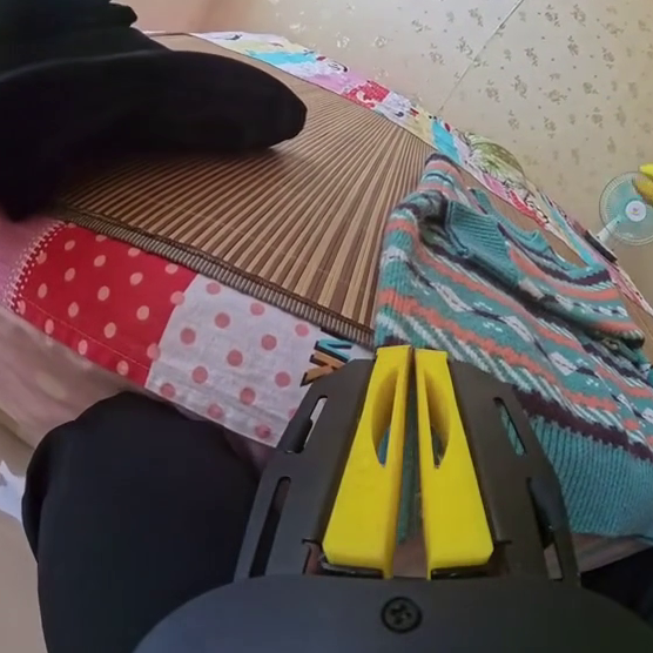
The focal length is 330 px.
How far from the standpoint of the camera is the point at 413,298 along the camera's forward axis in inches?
10.29

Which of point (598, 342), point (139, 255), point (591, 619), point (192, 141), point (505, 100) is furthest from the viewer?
point (505, 100)

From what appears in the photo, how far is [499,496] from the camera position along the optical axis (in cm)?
6.1

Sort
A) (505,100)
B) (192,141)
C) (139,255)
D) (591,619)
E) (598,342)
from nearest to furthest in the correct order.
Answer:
1. (591,619)
2. (139,255)
3. (192,141)
4. (598,342)
5. (505,100)

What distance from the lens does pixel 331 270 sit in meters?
0.302

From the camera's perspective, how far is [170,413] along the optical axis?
0.215m

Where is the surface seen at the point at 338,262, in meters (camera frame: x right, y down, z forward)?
(0.010, -0.061, 0.314)

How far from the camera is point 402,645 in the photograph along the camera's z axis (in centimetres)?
3.6

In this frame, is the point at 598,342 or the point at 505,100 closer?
the point at 598,342

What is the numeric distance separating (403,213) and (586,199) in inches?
79.54

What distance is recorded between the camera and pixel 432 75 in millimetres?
1470

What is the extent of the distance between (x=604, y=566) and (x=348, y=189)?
32.08 inches

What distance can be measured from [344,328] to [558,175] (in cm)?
207.1

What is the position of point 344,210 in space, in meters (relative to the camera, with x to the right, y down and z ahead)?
(0.018, -0.140, 0.395)

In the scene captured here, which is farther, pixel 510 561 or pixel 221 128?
pixel 221 128

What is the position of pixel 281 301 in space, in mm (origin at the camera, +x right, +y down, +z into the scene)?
(-34, -19, 251)

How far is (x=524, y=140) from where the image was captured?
151.0cm

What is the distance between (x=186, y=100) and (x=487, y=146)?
165.2cm

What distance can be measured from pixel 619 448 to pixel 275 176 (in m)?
0.532

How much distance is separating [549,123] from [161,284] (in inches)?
82.17

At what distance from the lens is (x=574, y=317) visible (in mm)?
451

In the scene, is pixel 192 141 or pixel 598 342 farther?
pixel 598 342

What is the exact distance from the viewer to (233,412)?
222mm
